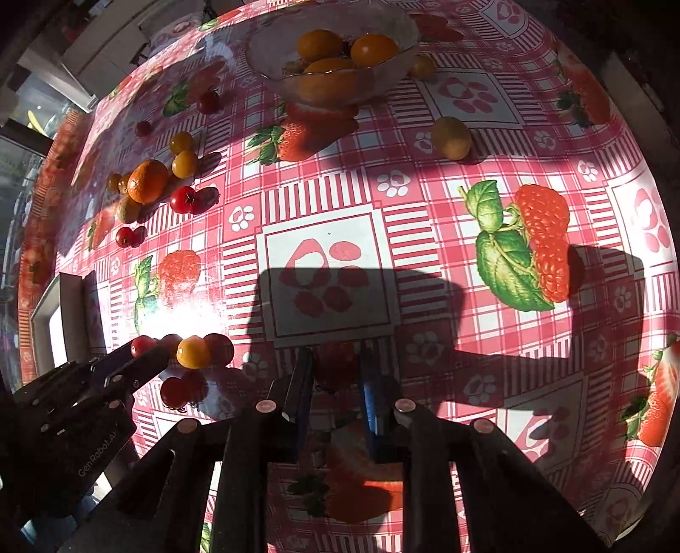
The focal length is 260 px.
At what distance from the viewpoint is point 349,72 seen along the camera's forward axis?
0.343ft

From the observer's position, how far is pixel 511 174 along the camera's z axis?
4.97 inches

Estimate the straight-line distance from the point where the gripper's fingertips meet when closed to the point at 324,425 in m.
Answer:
0.042

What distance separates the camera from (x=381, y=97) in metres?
0.150

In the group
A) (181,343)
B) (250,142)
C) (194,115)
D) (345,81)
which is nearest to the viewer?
(345,81)

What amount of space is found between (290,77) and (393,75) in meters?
0.062

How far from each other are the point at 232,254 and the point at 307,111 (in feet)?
0.388

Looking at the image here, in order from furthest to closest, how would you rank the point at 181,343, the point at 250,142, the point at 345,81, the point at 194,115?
the point at 194,115, the point at 250,142, the point at 181,343, the point at 345,81

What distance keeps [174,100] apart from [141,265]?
20.4cm

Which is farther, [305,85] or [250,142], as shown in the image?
[250,142]

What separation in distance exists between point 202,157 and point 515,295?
0.246 m

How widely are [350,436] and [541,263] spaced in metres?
0.151

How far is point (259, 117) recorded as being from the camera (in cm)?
16.9

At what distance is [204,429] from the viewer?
0.066m

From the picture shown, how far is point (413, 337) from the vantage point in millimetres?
132

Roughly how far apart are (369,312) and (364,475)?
10.0 cm

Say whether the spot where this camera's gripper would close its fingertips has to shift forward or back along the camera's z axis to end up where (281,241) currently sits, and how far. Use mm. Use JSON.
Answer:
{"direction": "forward", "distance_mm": 23}

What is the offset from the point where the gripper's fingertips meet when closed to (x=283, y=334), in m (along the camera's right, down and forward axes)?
(-0.030, -0.011, 0.017)

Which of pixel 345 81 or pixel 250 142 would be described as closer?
pixel 345 81

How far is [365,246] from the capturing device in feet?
0.467

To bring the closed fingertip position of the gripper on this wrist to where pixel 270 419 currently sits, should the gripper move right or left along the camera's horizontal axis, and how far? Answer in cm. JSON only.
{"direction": "left", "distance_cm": 2.0}

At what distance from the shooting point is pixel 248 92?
6.92 inches

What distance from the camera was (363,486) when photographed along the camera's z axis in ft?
0.419

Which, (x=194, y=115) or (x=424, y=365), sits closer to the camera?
(x=424, y=365)

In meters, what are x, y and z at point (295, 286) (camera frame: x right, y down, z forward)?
(-0.022, -0.002, 0.148)

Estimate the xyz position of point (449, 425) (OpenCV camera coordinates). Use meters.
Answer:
(0.037, 0.042, 0.069)

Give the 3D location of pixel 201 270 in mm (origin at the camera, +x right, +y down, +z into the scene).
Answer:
(-91, -14, 163)
